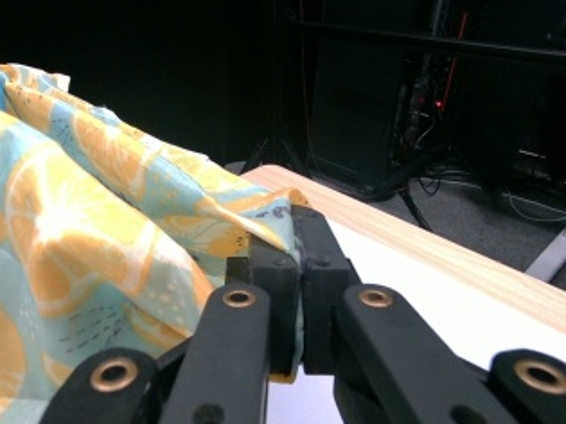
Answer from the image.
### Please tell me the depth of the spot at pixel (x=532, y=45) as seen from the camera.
I'd say 135.8 centimeters.

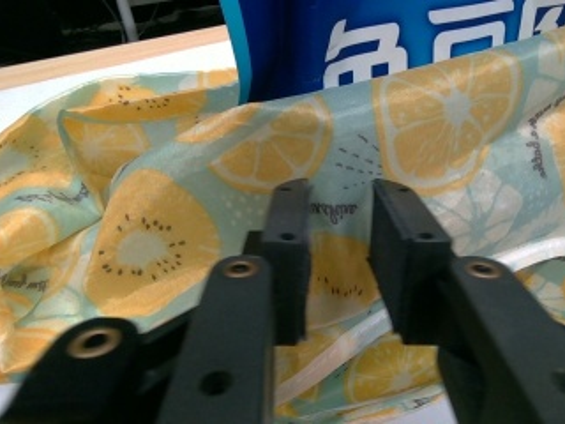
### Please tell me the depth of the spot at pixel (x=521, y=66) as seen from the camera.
I'd say 12.7 centimeters.

